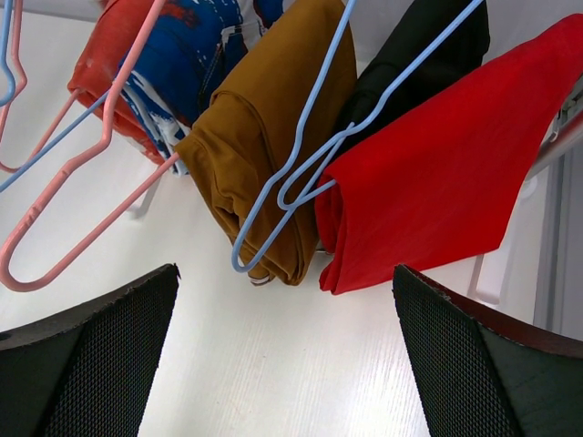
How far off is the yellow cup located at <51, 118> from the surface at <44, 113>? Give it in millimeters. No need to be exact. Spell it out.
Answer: can't see any yellow cup
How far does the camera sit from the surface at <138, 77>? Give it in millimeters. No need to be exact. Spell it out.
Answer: three hundred seven millimetres
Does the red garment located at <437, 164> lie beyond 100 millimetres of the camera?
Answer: yes
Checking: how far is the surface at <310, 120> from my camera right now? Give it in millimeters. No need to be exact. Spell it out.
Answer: three hundred thirty-three millimetres
